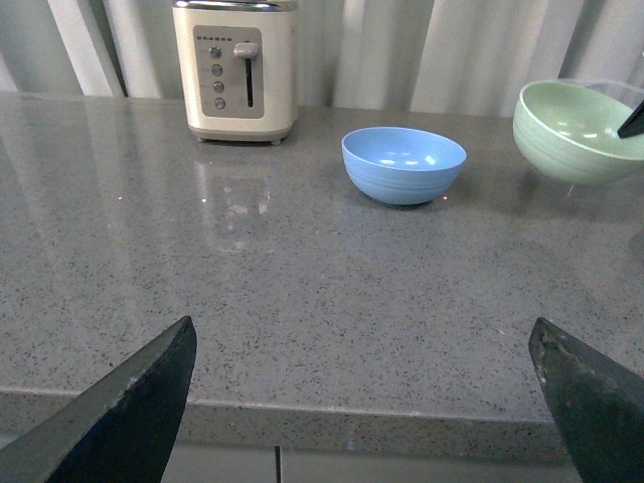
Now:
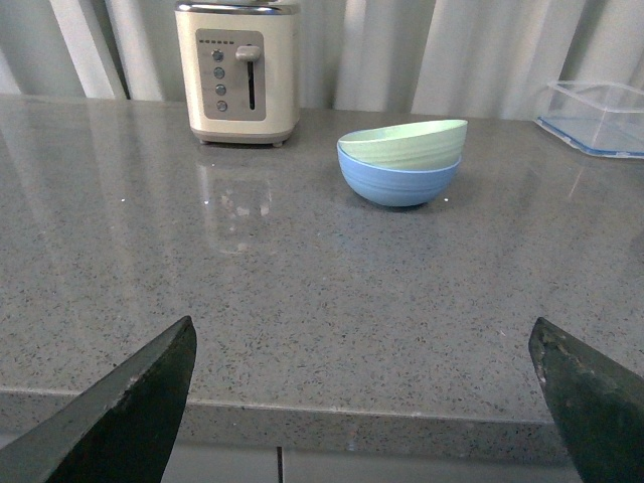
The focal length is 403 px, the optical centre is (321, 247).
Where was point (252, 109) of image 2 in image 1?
[250, 106]
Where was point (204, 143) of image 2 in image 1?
[202, 141]
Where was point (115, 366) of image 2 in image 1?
[112, 366]
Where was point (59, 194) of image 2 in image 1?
[56, 192]
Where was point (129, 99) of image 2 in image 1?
[126, 96]
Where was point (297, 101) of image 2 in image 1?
[295, 98]
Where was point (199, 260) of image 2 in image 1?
[197, 258]
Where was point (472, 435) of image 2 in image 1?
[471, 434]
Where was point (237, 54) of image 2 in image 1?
[235, 51]
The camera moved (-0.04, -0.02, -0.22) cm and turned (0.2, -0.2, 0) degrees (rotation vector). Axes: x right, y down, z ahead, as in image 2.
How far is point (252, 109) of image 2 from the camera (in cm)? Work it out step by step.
Same point in image 1: (250, 106)
Lens distortion: small
Without the rotation = (250, 106) rotated by (-0.2, 0.2, 0) degrees = (252, 108)
Disparity in y = 108 - 109 = -1 px, too small to triangulate
Depth by eye ≈ 53.4 cm
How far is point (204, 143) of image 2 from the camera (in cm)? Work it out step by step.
Same point in image 1: (202, 141)
Lens distortion: small
Without the rotation = (202, 141) rotated by (-0.2, 0.2, 0) degrees = (204, 143)
Disparity in x = 204 - 204 = 0 px, too small to triangulate
Depth by eye ≈ 59.5 cm
